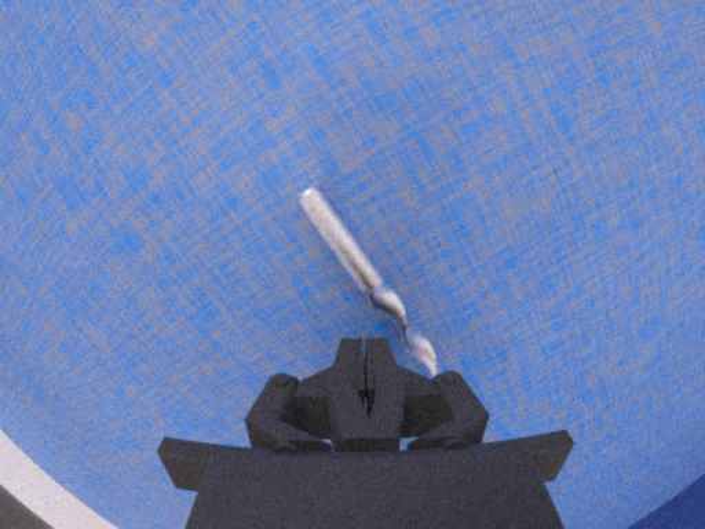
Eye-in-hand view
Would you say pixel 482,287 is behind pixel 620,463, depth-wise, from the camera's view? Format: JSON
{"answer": false}

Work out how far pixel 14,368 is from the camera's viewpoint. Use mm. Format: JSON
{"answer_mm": 134}

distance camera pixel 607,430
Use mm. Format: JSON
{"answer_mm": 151}

